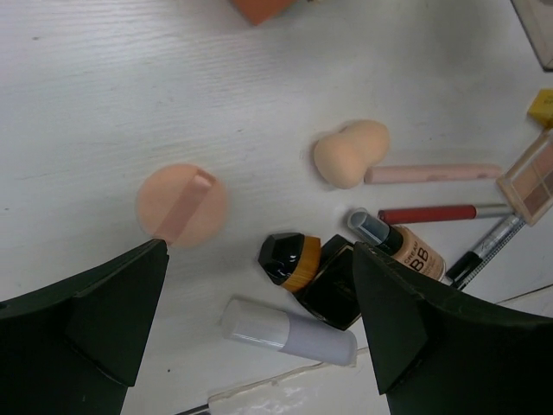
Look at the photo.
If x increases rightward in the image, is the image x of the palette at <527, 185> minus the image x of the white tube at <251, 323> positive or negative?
positive
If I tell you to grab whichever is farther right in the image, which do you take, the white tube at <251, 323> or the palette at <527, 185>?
the palette
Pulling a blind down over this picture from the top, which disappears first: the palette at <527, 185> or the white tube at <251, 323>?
the palette
